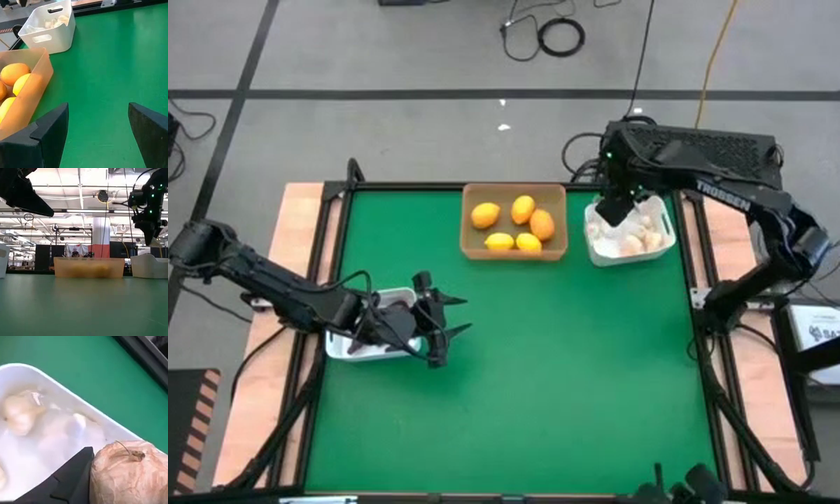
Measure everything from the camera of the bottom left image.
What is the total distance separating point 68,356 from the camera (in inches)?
9.09

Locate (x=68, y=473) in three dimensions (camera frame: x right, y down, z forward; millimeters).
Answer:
(-5, 18, 78)

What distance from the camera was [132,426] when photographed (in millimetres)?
245

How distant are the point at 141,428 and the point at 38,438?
0.364ft

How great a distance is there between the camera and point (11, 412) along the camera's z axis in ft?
0.641

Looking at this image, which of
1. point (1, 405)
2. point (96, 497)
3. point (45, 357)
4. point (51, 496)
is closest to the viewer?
point (51, 496)

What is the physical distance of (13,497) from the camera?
225 millimetres

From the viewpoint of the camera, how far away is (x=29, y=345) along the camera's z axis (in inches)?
8.88

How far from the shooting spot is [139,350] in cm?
22.5

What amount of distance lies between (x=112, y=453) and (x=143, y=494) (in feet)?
0.071

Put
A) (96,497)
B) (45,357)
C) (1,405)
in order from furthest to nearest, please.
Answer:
(45,357) > (1,405) > (96,497)

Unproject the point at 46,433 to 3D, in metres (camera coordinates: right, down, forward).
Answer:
(-0.035, 0.013, 0.220)

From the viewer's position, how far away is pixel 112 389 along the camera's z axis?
23.9cm

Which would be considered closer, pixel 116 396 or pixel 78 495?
pixel 78 495

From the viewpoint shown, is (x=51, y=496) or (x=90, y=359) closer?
(x=51, y=496)

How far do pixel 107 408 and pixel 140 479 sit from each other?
0.162m

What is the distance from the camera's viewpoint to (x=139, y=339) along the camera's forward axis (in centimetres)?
22.3

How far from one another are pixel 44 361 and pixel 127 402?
9.7 cm

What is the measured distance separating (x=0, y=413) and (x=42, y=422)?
3.9 centimetres

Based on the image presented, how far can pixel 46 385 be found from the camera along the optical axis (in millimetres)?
154

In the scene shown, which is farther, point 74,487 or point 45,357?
point 45,357

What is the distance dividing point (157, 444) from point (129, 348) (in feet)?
0.367

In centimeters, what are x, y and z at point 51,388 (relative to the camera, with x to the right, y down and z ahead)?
(-2.1, -2.1, 15.4)
